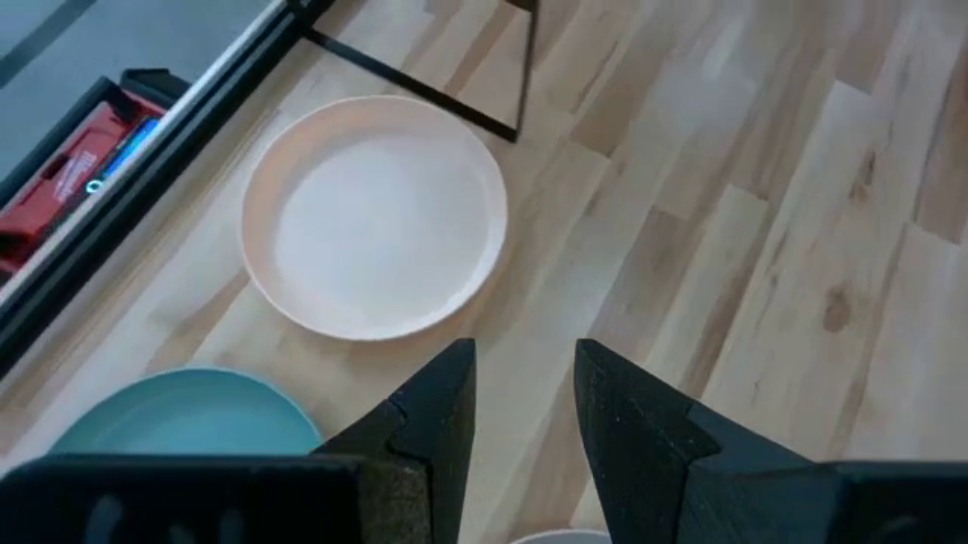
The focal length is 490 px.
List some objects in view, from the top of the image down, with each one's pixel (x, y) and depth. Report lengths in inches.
- red toolbox: [109, 121], 34.4 in
- pale pink plate: [371, 218], 14.2 in
- black metal frame: [24, 315], 12.5 in
- teal plate: [188, 410], 12.3 in

